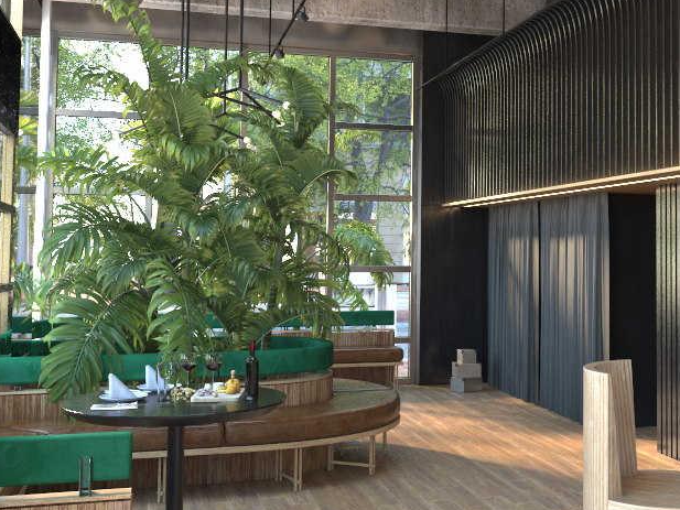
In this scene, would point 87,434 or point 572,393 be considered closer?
point 87,434

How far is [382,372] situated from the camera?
11106 mm

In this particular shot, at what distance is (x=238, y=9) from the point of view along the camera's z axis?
10.1 m

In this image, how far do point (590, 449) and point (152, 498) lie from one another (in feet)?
12.3

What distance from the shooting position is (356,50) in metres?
11.1

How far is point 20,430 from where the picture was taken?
6.10 m

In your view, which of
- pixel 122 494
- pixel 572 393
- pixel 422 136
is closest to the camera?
pixel 122 494

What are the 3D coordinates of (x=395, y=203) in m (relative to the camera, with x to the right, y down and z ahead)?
(0.63, -0.60, 11.30)

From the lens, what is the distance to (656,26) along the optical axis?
20.3 ft

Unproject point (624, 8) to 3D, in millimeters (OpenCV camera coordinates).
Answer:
(2005, -1755, 6679)

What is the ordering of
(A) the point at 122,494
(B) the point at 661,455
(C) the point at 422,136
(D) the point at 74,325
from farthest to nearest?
(C) the point at 422,136, (B) the point at 661,455, (D) the point at 74,325, (A) the point at 122,494

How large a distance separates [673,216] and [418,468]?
8.50ft

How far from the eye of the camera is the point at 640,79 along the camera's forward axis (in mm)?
6485

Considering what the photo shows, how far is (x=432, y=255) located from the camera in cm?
1115

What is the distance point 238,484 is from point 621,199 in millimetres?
3982

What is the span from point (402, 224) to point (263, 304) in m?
1.80

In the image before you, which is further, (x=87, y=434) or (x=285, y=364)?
(x=285, y=364)

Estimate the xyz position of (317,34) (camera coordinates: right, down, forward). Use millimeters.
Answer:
(-250, -2478, 11034)

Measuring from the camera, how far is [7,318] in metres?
6.52

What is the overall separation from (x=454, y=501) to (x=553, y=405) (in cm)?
349

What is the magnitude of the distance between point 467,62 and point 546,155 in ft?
7.06

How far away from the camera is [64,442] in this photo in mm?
3702
